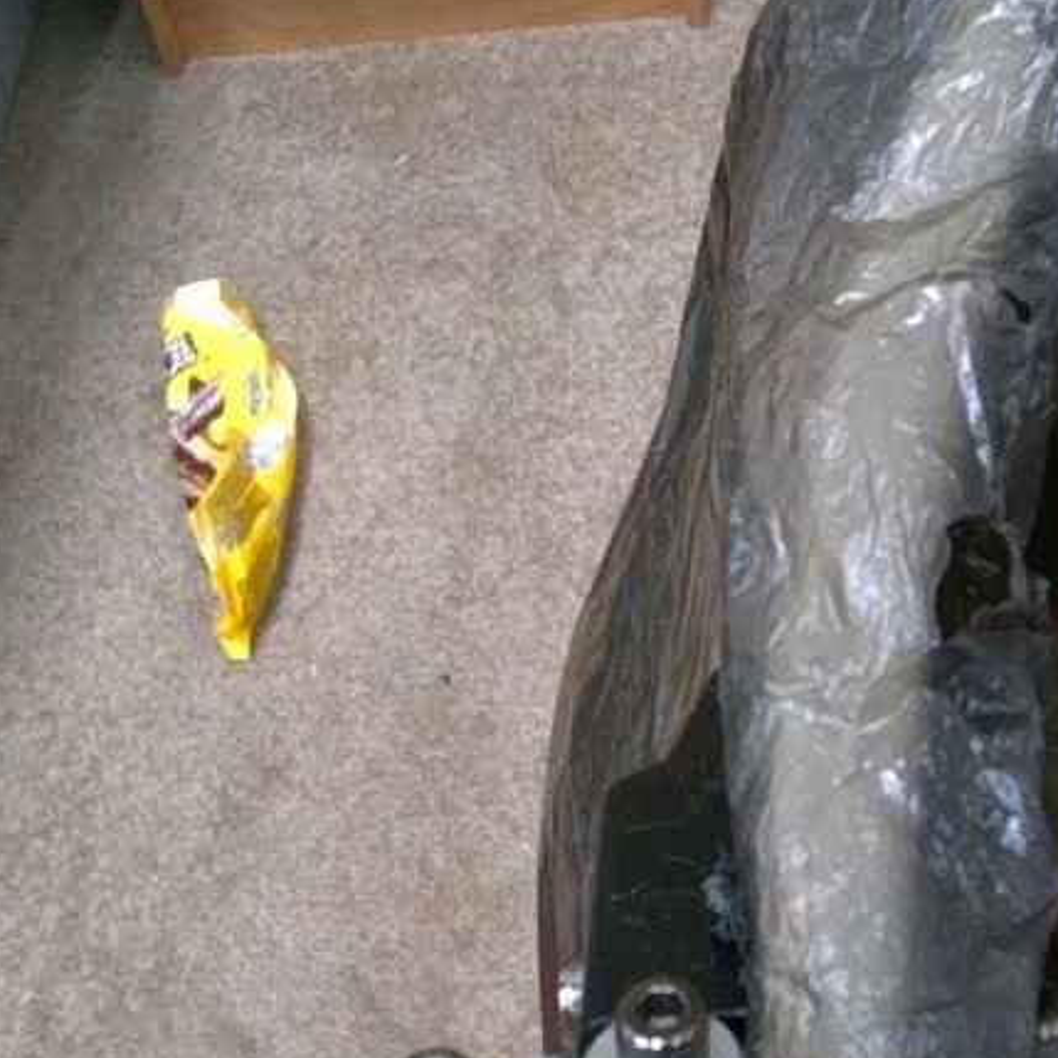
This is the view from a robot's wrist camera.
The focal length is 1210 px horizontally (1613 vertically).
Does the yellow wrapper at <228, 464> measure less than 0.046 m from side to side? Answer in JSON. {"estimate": false}
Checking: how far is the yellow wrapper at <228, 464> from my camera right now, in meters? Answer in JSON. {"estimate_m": 0.636}
